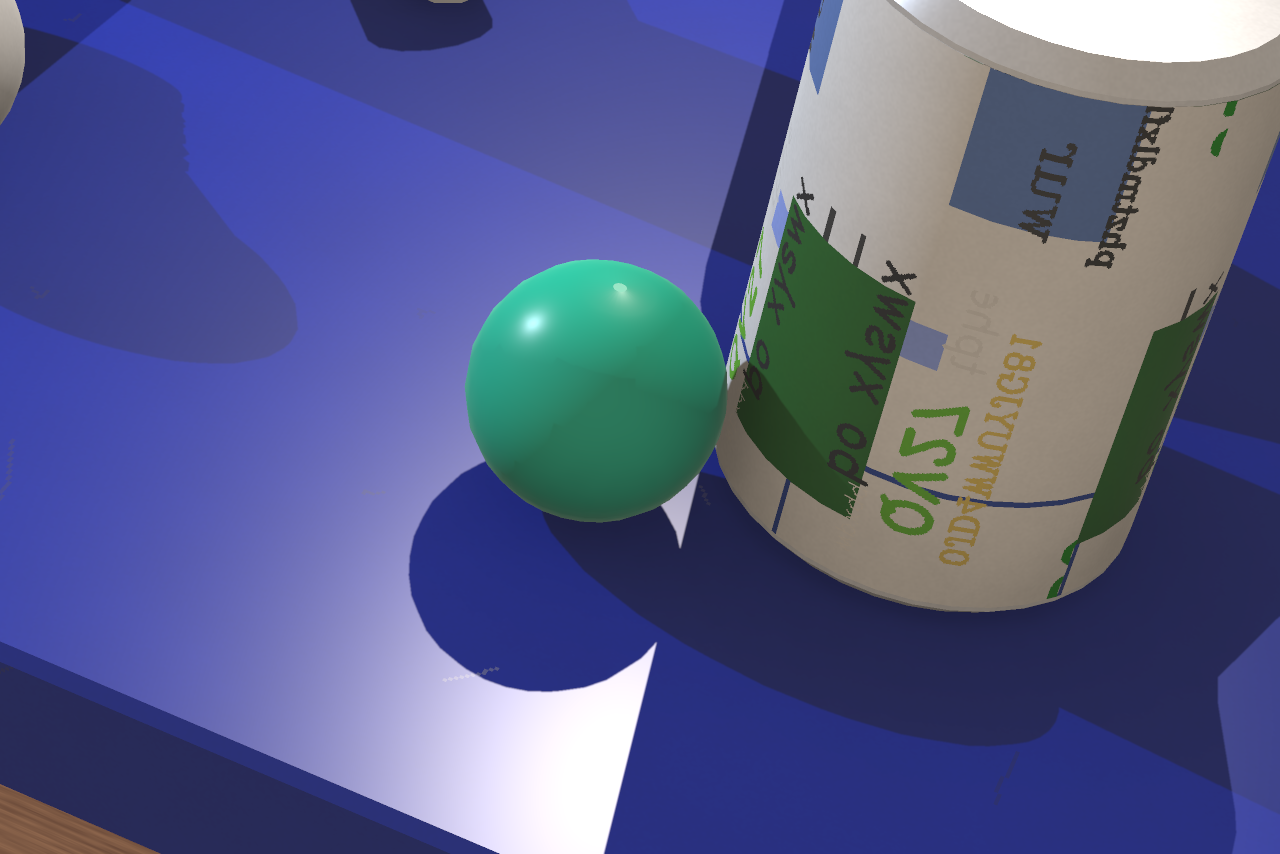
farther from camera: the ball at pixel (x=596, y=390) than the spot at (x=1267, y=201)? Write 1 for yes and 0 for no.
0

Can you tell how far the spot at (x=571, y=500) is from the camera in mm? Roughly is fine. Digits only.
506

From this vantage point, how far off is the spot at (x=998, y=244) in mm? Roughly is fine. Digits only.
473

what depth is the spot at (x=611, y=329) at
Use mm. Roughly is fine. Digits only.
499

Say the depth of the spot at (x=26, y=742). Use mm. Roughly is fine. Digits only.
487

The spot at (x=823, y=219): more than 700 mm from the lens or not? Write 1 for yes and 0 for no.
0

